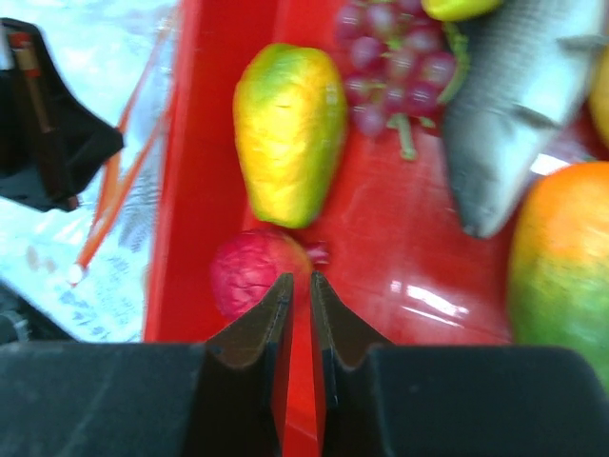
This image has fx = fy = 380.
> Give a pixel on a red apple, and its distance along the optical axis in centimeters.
(249, 275), 21.9 centimeters
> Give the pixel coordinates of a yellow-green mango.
(288, 132)
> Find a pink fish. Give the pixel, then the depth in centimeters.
I can't tell, because I don't see any pink fish.
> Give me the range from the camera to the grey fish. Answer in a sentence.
It's 16.6 centimeters away.
